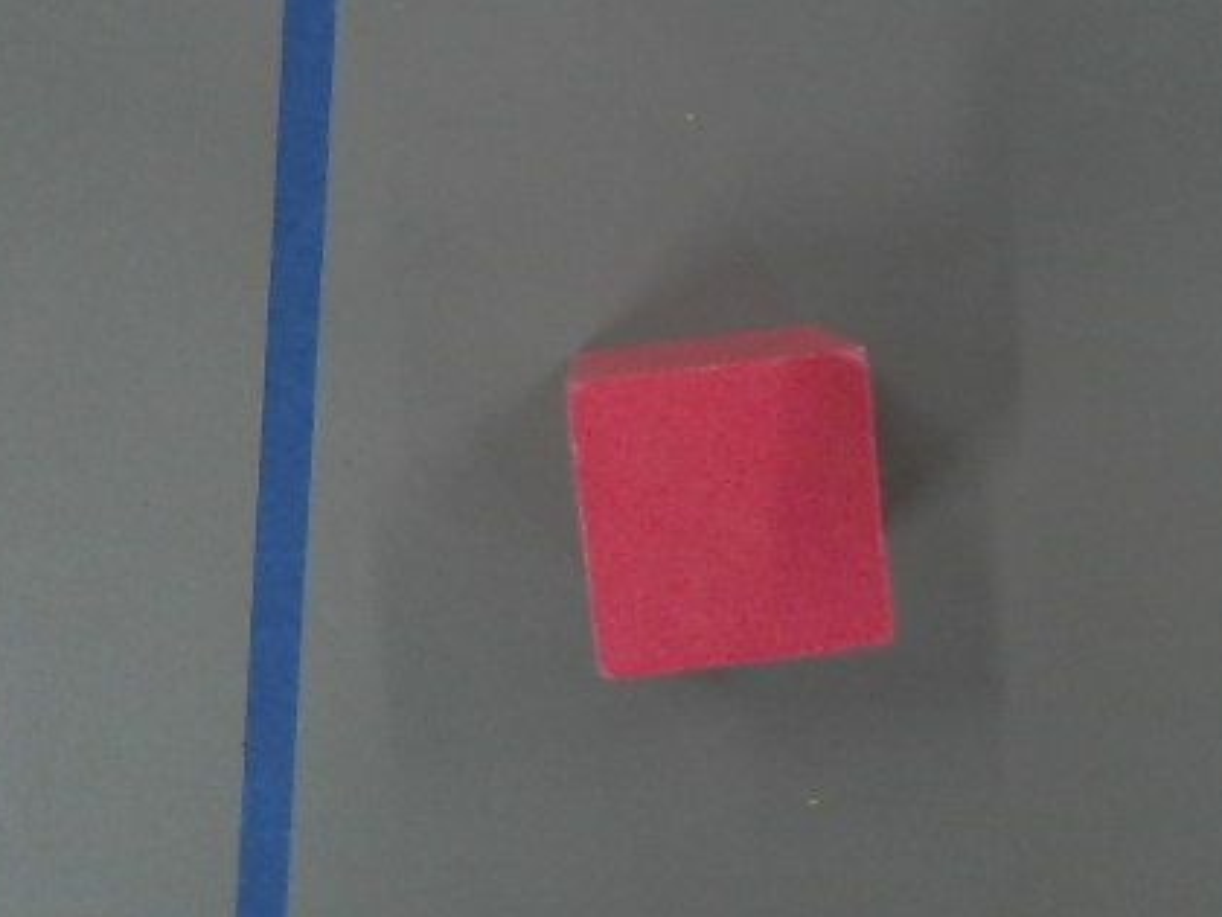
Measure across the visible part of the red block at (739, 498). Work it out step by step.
True span ≈ 4.9 cm
Opposite edges: (579, 517), (877, 483)
Span in pixels = sqrt((877 - 579)^2 + (517 - 483)^2) = 300 px
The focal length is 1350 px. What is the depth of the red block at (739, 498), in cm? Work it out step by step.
Distance from the camera = focal length * true span / span in pixels = 1350 * 4.9 / 300 = 22.1 cm
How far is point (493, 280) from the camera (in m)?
0.27
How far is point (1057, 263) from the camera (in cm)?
27.1
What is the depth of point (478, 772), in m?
0.27
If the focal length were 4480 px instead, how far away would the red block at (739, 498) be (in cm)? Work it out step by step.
Distance from the camera = focal length * true span / span in pixels = 4480 * 4.9 / 300 = 73.2 cm
